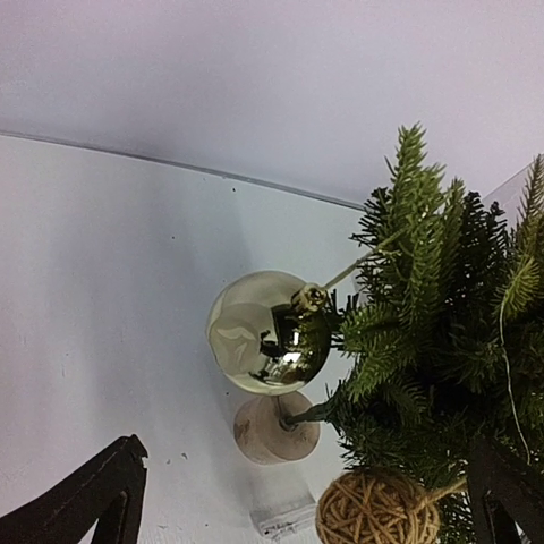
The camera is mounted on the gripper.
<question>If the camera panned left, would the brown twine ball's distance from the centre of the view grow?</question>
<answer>yes</answer>
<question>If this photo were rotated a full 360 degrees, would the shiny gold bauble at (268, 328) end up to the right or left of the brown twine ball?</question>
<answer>left</answer>
